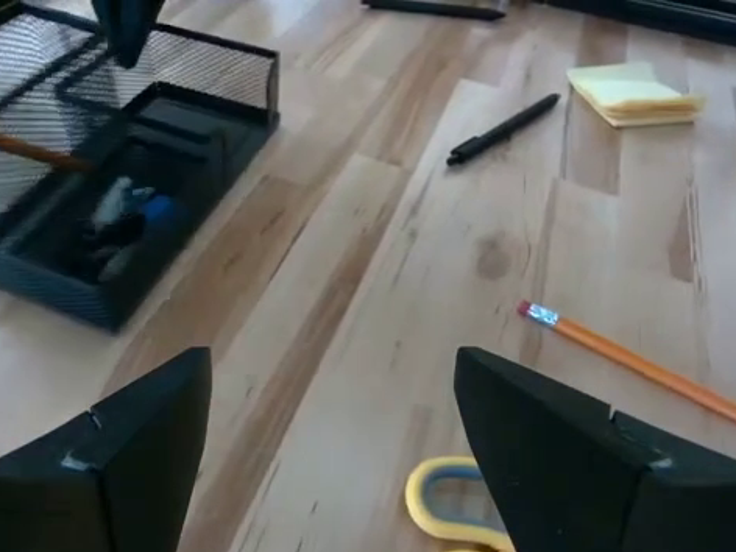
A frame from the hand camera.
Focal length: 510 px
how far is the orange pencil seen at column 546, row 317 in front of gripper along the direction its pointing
156 mm
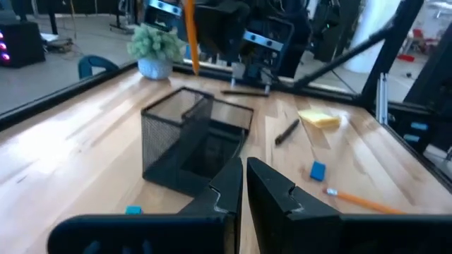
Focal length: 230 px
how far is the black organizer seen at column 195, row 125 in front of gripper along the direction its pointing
190 mm
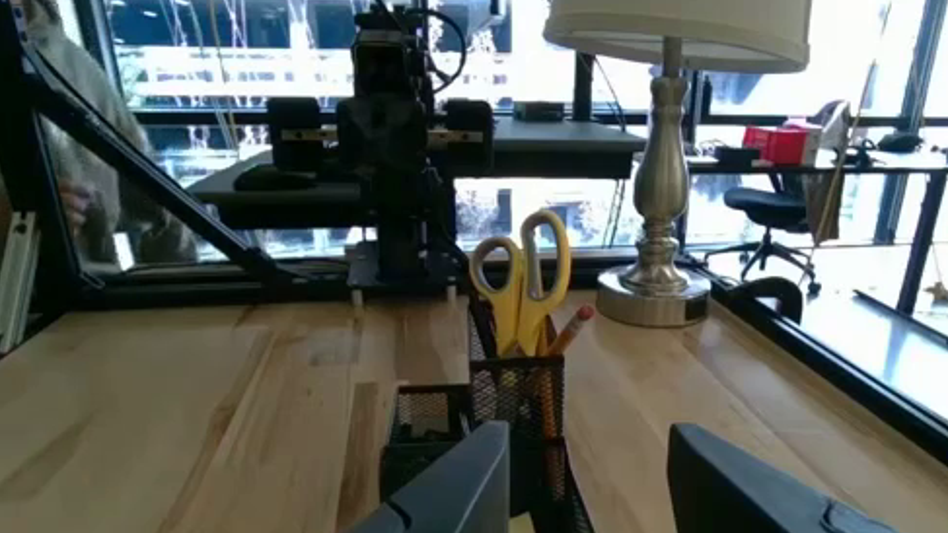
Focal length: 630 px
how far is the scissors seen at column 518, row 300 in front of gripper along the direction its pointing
294 mm
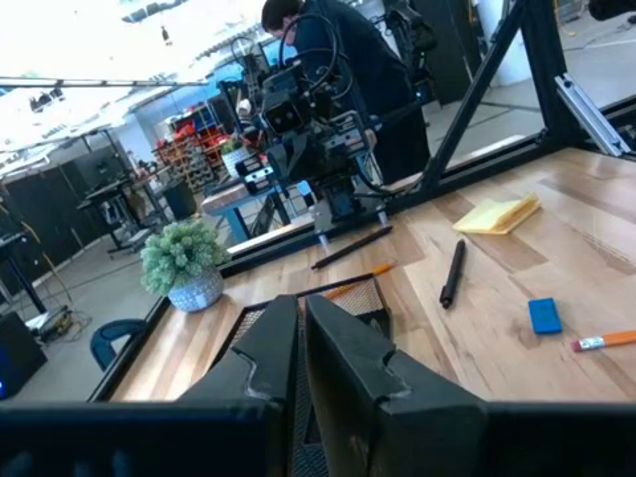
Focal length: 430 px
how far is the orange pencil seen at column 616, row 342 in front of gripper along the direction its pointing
173 mm
